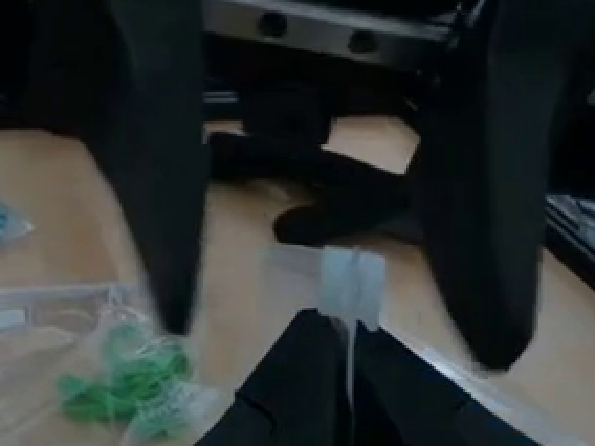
What's the extra depth of the point at 313,3 beyond the point at 413,400?
About 7.9 cm.
What's the extra depth of the point at 388,91 beyond the point at 468,210?
About 5.0 cm.
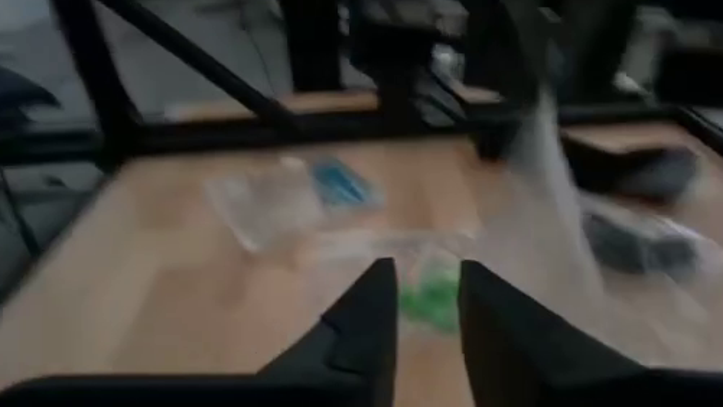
What's the extra depth of the point at 181,192 beyond the point at 302,300?
About 15.5 cm.
